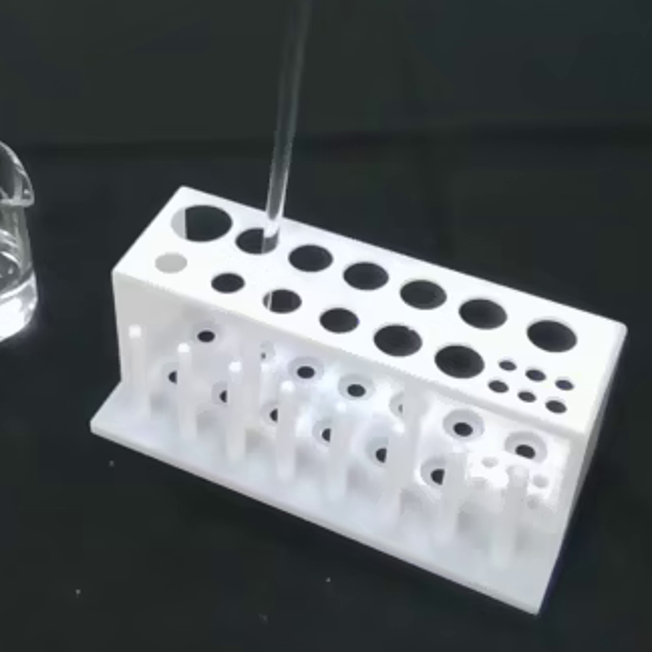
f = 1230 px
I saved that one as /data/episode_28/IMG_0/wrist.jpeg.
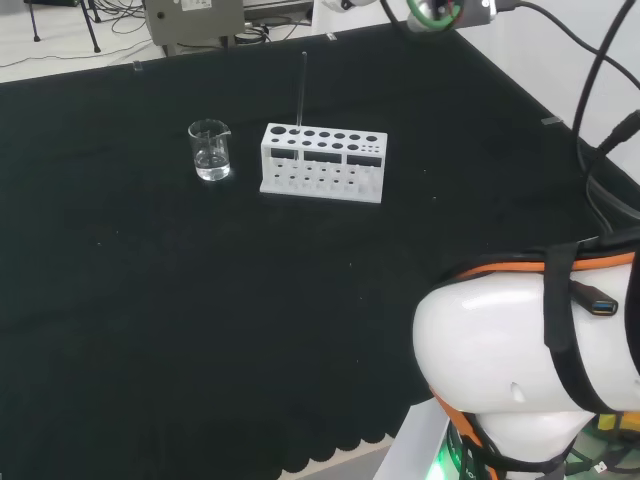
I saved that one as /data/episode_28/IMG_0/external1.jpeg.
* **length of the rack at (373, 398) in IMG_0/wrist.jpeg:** 230 mm.
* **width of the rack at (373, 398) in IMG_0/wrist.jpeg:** 133 mm.
